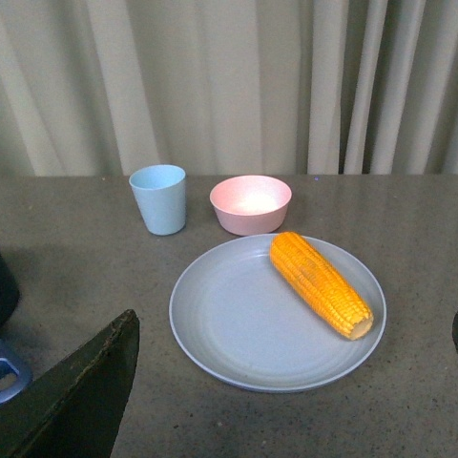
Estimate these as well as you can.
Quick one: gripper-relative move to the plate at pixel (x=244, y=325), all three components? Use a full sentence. Seen from the gripper's frame, the fingertips reach the plate by moving 2.9 cm left, 21.8 cm down and 22.5 cm forward.
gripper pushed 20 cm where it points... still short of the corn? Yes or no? yes
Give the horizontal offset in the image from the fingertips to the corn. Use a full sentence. Relative to the jaws, the side-to-side position of the corn is 5.0 cm right.
